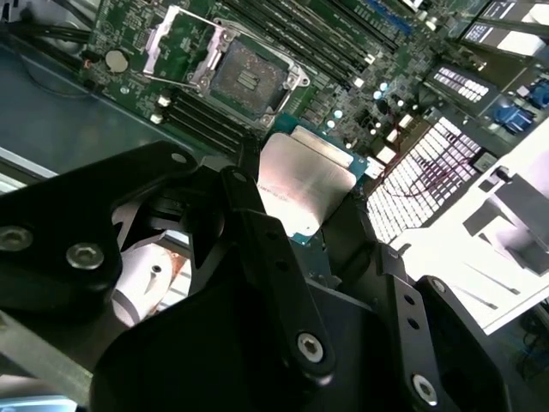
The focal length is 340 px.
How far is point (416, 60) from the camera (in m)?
0.317
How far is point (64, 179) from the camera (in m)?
0.078
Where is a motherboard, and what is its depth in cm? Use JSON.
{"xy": [212, 70], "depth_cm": 32.0}
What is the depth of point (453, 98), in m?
0.272
